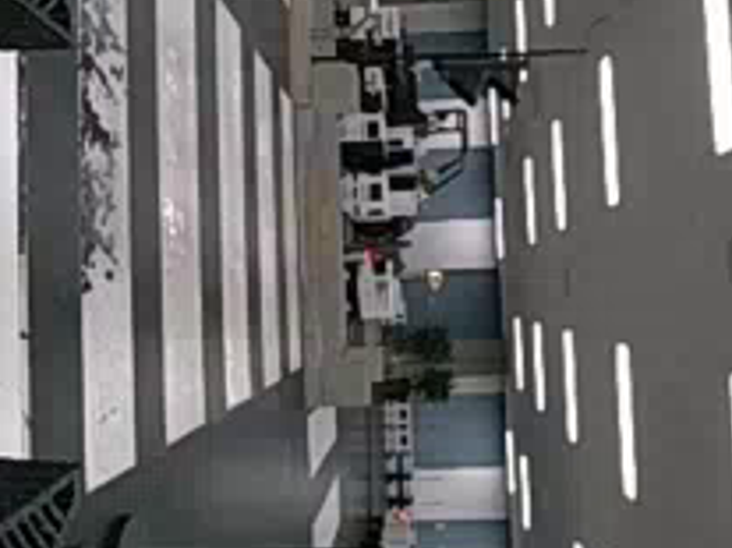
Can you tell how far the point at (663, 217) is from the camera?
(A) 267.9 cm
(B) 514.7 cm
B

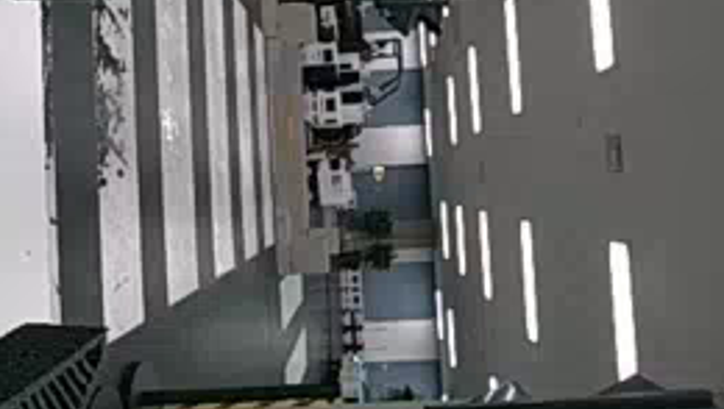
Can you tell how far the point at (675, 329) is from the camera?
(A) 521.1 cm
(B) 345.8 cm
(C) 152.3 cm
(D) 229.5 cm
B

